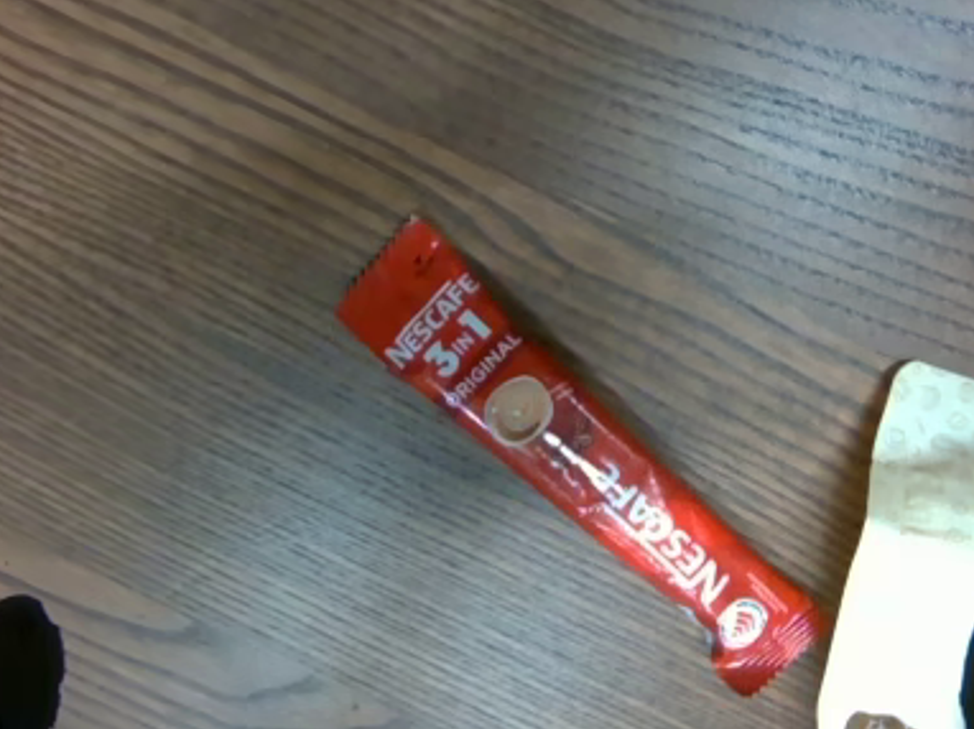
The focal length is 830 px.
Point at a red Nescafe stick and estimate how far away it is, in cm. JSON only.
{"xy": [421, 312], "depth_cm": 20.9}
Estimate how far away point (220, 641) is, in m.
0.253
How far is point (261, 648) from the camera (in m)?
0.252
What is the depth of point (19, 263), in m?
0.224
